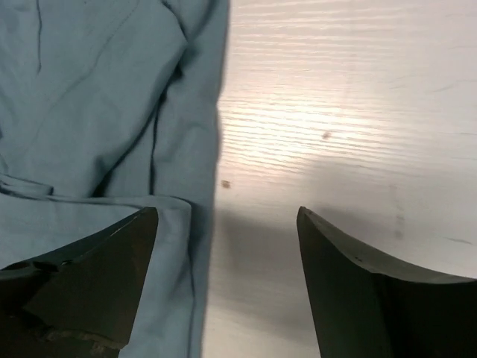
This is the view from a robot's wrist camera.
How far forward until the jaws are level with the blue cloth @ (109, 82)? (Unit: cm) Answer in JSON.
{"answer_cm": 11.6}
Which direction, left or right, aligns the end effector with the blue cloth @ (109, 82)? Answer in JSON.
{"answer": "left"}
